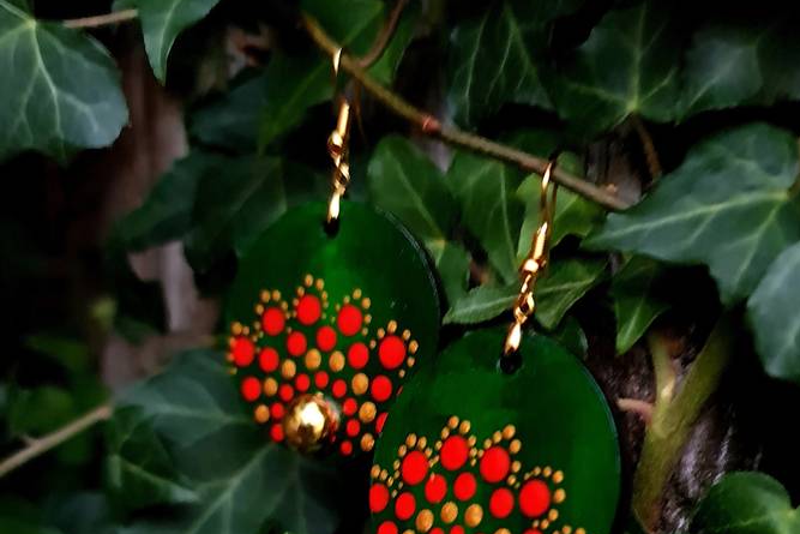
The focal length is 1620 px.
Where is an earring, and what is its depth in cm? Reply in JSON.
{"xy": [495, 473], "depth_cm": 19.4}
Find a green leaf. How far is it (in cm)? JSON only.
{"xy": [220, 504], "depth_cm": 25.1}
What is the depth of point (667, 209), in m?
0.190
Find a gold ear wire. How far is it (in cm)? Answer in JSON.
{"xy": [534, 263], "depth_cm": 20.1}
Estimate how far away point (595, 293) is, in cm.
21.4
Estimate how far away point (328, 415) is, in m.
0.218
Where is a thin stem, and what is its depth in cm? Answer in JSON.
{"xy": [455, 132], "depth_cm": 22.1}
